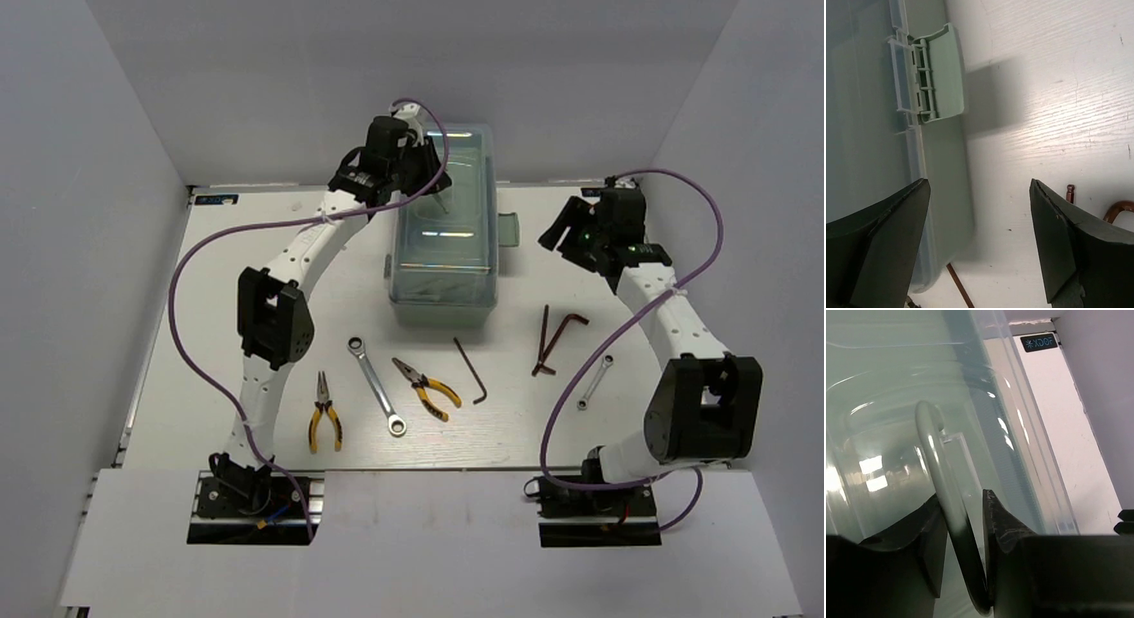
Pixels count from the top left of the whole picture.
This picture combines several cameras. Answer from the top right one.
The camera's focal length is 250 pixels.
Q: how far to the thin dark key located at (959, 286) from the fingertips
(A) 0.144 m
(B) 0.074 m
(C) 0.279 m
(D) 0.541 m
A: C
